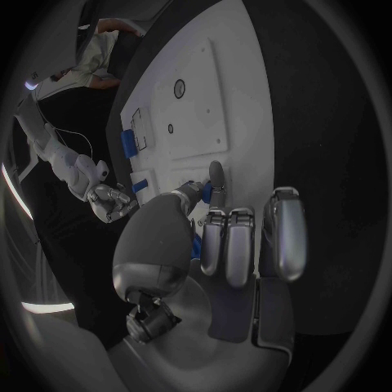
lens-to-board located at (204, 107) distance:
4.5 in.
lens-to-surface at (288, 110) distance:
2.9 in.
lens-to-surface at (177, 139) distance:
6.2 in.
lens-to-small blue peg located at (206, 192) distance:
5.3 in.
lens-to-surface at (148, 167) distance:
10.0 in.
